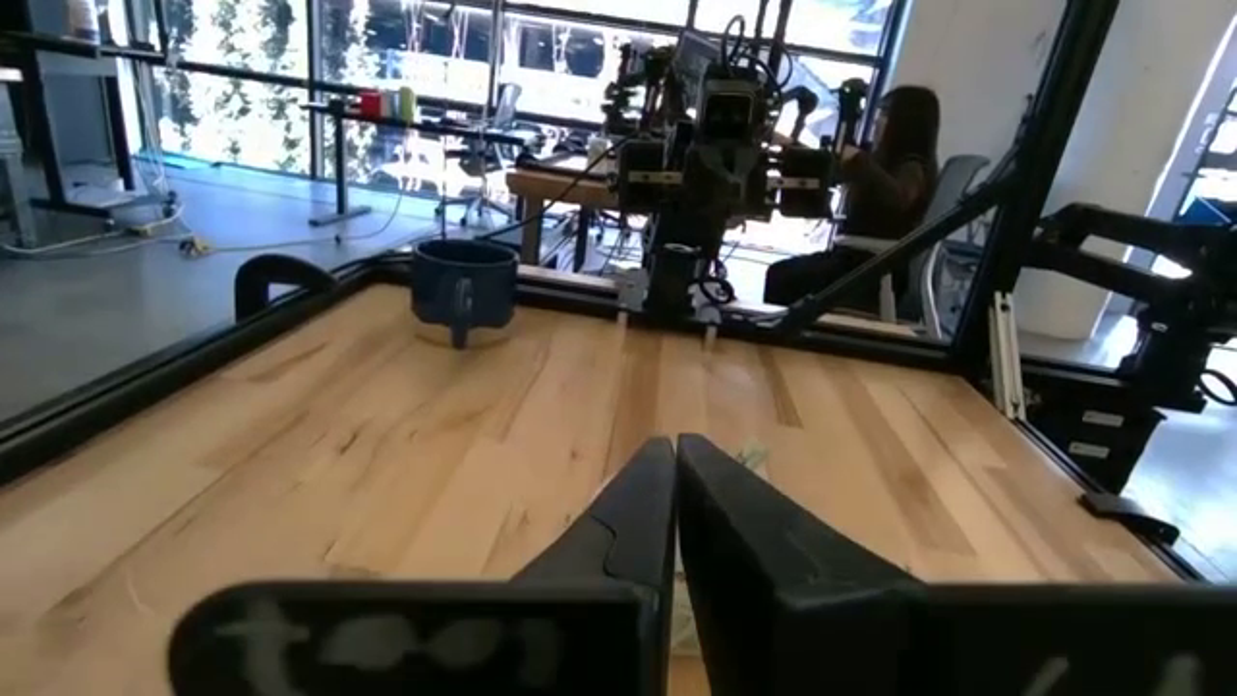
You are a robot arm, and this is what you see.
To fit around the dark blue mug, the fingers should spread 9.9 cm.
